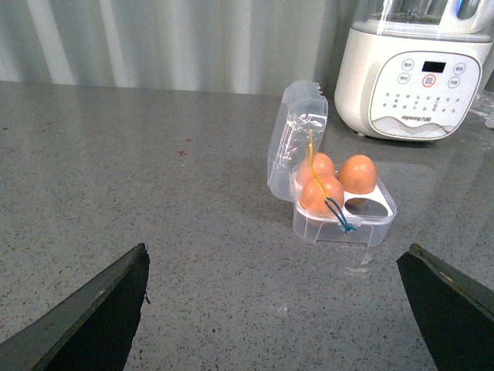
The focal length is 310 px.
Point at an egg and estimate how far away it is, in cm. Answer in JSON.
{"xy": [312, 196], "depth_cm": 29.3}
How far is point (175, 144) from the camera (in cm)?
48.9
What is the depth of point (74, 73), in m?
0.73
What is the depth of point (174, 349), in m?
0.21
